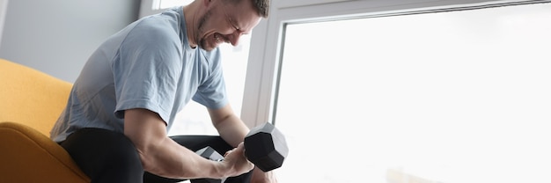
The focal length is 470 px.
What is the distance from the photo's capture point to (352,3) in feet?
5.39

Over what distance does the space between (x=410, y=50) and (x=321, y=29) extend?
37cm

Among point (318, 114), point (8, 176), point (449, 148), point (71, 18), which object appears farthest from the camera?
point (71, 18)

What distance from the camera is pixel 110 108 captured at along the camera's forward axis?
111 cm

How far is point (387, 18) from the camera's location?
1.61 m

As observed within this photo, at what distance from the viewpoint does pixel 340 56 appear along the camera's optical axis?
1688 mm

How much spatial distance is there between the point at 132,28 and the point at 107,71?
0.12 m

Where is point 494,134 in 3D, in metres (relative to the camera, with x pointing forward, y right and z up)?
(1.33, 0.62, -0.12)

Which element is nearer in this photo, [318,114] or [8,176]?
[8,176]

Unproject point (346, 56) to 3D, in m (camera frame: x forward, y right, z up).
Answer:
(1.67, 0.25, 0.12)

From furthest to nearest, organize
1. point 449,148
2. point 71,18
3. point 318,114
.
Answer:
point 71,18 > point 318,114 > point 449,148

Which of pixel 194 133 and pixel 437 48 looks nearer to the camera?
pixel 437 48

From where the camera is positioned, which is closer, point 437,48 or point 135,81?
point 135,81

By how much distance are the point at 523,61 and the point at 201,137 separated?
0.97m

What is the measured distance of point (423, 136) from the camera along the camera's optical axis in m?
1.45

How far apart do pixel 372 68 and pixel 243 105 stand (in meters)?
0.53

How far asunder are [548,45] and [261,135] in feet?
2.74

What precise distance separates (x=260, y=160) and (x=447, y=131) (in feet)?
2.03

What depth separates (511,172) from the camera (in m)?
1.29

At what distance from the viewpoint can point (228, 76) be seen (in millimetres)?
1968

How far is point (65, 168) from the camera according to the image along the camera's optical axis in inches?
36.2

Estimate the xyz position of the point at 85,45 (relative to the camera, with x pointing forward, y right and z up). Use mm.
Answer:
(2117, -856, 209)

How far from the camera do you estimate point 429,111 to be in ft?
4.76
